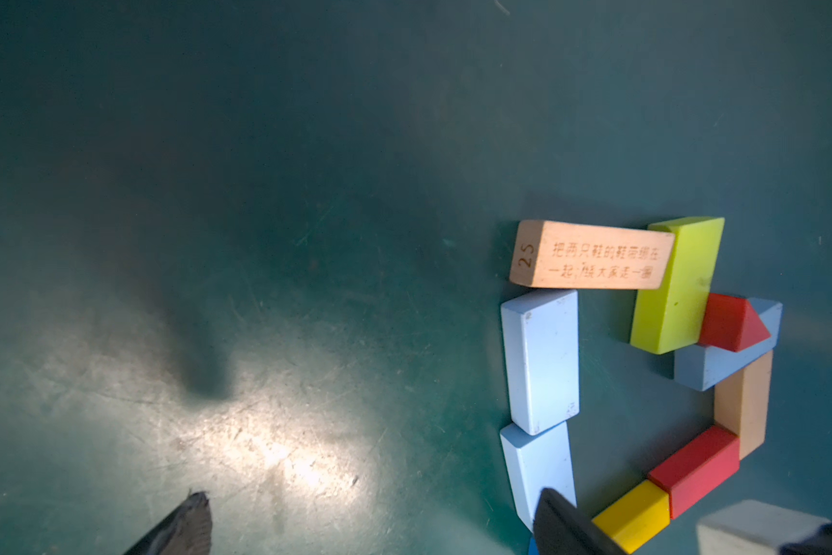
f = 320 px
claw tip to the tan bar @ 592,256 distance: 11.7 cm
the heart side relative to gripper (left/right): Right
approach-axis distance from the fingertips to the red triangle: 7.0 cm
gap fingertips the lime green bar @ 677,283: 16.2 cm
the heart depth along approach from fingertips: 8.5 cm
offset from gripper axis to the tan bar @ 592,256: Right 9.0 cm, up 4.1 cm
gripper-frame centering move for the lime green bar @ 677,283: Right 14.2 cm, up 2.4 cm
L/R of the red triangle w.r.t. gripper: Right
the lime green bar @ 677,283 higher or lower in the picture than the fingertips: Higher
